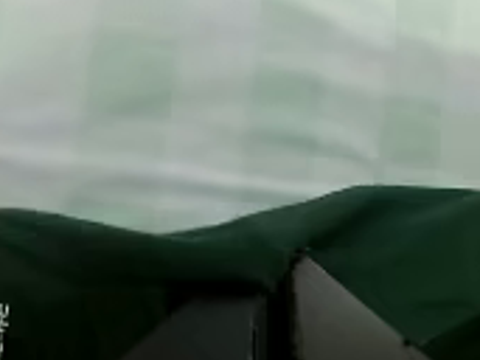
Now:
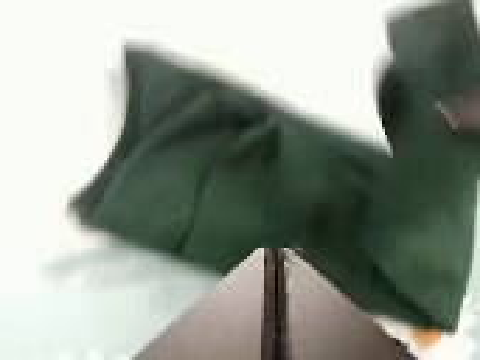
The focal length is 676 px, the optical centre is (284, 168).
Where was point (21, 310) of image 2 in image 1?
out of view
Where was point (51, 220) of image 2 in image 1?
out of view
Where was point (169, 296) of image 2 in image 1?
out of view
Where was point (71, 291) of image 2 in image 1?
out of view
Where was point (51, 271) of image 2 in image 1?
out of view
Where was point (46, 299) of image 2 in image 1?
out of view
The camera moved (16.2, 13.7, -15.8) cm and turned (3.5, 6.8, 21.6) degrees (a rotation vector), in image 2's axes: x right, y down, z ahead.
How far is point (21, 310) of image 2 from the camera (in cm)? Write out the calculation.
Same point in image 1: out of view, so can't triangulate
Depth by eye ~ 44.6 cm
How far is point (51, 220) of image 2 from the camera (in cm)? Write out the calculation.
Same point in image 1: out of view, so can't triangulate
Depth by eye ~ 47.1 cm
